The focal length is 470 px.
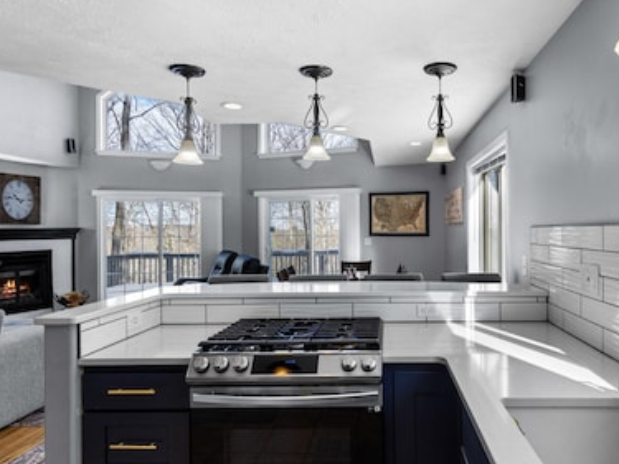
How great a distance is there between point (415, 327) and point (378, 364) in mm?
643

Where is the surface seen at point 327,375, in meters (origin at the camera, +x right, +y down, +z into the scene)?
(0.07, 0.51, 1.69)

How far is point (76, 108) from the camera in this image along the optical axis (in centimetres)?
759

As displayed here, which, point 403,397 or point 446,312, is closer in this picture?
point 403,397

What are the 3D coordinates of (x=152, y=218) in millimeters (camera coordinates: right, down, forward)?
(-2516, -217, 7685)

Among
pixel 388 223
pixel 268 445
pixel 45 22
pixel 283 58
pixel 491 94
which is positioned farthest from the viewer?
pixel 388 223

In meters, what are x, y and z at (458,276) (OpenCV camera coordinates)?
(1.12, 0.33, 3.50)

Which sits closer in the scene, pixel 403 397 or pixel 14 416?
pixel 403 397

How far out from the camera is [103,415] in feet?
6.01

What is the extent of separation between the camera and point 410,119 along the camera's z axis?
404 cm

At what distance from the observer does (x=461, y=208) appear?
5.60 metres

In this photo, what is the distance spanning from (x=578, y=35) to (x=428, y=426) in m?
1.71

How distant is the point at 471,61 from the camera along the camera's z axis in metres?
2.58

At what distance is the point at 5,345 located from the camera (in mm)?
3192

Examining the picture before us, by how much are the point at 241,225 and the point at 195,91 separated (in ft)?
15.8

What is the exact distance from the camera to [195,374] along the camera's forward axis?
5.67ft

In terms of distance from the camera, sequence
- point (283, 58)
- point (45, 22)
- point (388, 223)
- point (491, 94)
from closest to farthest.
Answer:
point (45, 22) < point (283, 58) < point (491, 94) < point (388, 223)

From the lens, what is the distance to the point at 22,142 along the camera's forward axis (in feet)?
21.4

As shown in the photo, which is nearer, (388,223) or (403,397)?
(403,397)

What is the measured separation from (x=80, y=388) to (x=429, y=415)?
133 centimetres

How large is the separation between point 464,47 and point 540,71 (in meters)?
0.44

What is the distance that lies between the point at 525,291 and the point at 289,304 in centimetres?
122

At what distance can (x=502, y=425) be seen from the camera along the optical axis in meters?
1.11
